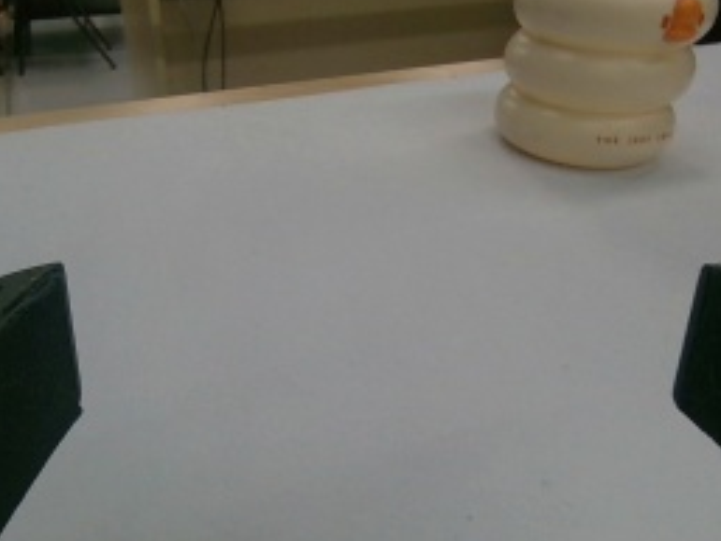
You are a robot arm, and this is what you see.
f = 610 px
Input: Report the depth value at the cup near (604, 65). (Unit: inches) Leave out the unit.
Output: 13.0
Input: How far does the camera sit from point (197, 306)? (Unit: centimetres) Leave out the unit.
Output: 23.6
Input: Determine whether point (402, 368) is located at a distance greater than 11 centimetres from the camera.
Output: Yes.
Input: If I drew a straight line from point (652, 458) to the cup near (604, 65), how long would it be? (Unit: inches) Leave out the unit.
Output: 8.7
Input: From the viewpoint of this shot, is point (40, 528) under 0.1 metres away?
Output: No.
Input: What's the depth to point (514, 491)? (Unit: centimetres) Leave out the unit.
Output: 17.5
